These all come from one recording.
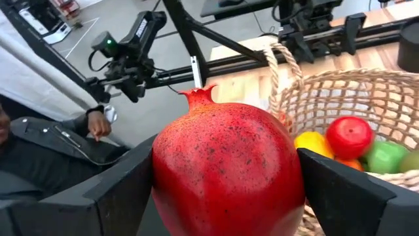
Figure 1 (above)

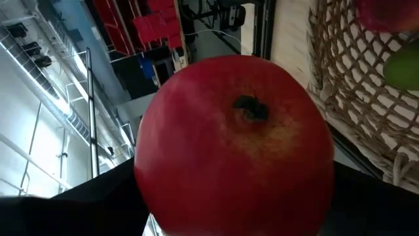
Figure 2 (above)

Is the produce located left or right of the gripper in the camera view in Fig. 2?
right
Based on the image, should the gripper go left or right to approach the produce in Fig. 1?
right
